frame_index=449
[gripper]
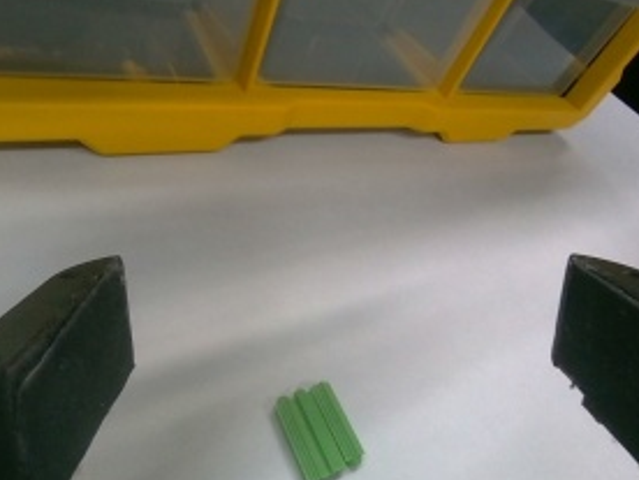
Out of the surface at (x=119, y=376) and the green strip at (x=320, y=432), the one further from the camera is the green strip at (x=320, y=432).
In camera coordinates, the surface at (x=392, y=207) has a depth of 24 centimetres.
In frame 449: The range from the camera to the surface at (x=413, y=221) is 24 centimetres.
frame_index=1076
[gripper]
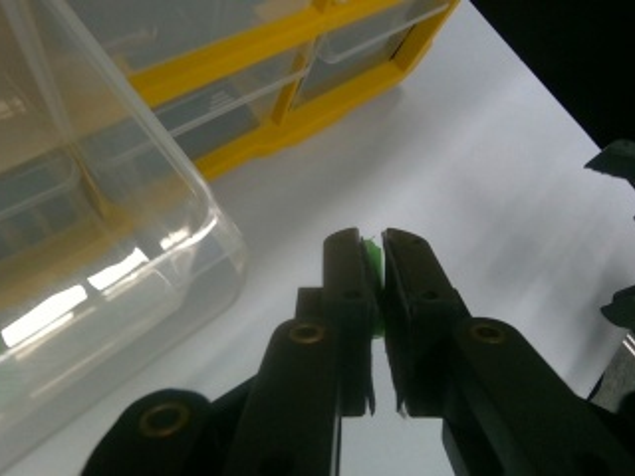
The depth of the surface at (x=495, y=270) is 33 centimetres.
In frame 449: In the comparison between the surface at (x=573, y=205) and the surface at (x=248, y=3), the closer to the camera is the surface at (x=248, y=3).
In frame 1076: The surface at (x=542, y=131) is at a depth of 40 centimetres.
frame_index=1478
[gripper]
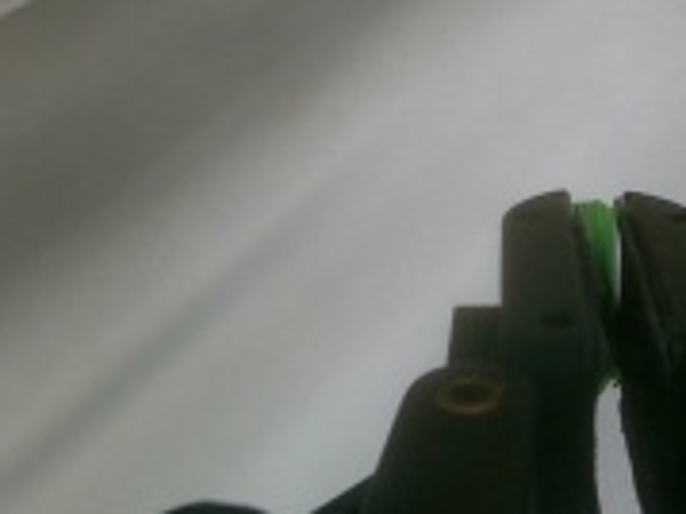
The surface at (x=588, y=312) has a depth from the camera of 8 centimetres.
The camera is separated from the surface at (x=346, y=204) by 23 centimetres.
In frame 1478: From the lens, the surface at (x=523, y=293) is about 8 centimetres away.
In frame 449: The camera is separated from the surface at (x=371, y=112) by 25 centimetres.
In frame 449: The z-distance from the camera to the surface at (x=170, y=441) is 13 centimetres.
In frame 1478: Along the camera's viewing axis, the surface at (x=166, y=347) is 22 centimetres out.
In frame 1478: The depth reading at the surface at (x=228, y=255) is 22 centimetres.
